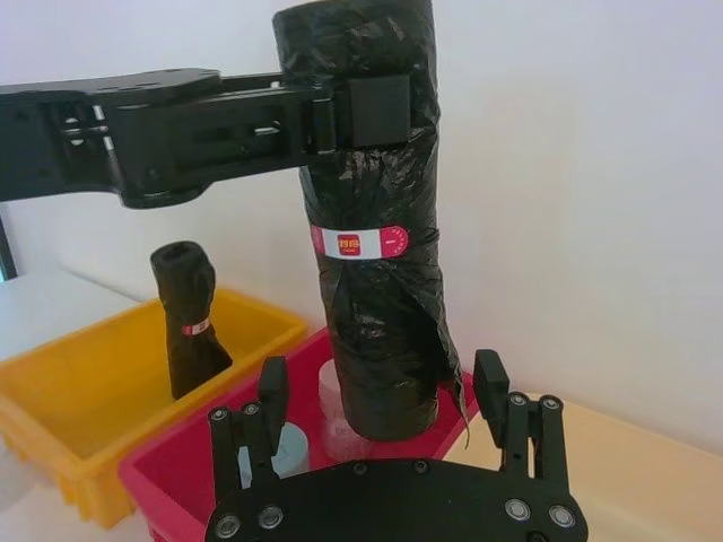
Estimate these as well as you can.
### Estimate how far from the lens pixel 334,69 is. Tell me briefly.
Around 132 mm.

### The garbage bag at pixel 373,294 or pixel 197,140, farther from camera? Tell me briefly.
The garbage bag at pixel 373,294 is the more distant one.

### If I'm looking through this camera, how far away is pixel 332,459? Tell me briefly.
It's 382 mm away.

### Report the depth value at pixel 19,315. Tell me briefly.
About 591 mm from the camera.

### is pixel 153,233 behind pixel 253,369 depth-wise
Answer yes or no.
Yes.

### camera to pixel 497,199 distance pls
Tell me briefly.
Close to 350 mm.

### what's the real distance pixel 19,315 to the garbage bag at pixel 373,294
Tell me briefly.
Estimated: 646 mm.

